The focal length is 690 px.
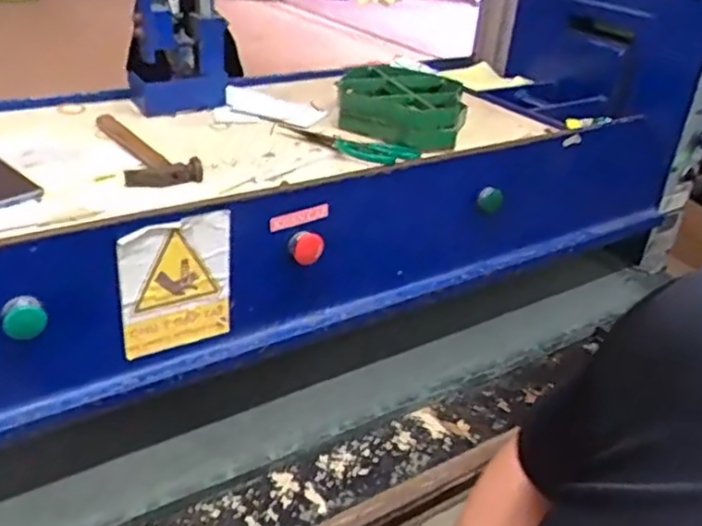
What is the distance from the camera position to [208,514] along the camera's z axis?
824 mm

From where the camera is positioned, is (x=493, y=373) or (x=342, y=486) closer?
(x=342, y=486)

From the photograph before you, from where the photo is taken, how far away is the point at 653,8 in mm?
1215

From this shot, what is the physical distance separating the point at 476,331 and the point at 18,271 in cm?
69.8

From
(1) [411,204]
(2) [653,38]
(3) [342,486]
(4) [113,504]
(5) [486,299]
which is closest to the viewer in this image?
(4) [113,504]

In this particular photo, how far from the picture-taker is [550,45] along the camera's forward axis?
1.53m

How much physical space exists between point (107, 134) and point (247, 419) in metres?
0.43

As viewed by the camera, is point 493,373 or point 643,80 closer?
point 493,373

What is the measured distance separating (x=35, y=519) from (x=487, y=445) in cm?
55.6

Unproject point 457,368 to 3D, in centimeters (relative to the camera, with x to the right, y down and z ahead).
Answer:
(16.3, 16.2, 105.8)

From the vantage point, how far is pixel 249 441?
894 millimetres

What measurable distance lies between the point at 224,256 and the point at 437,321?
414 millimetres

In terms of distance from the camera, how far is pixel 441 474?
0.89 metres

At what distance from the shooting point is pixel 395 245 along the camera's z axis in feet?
3.24

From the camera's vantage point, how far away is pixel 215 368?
2.795 feet

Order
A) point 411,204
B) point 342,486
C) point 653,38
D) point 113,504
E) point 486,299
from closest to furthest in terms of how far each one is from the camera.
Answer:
point 113,504
point 342,486
point 411,204
point 486,299
point 653,38

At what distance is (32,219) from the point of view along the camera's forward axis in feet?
2.39

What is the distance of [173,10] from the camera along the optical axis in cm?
103.4

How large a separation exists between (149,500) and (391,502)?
0.939ft

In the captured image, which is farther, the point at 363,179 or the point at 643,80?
the point at 643,80

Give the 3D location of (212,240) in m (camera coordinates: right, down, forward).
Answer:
(-0.159, -0.025, 0.790)

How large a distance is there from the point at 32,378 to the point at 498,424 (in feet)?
2.03

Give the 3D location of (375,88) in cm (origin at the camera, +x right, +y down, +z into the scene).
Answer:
(3.8, -27.3, 107.9)
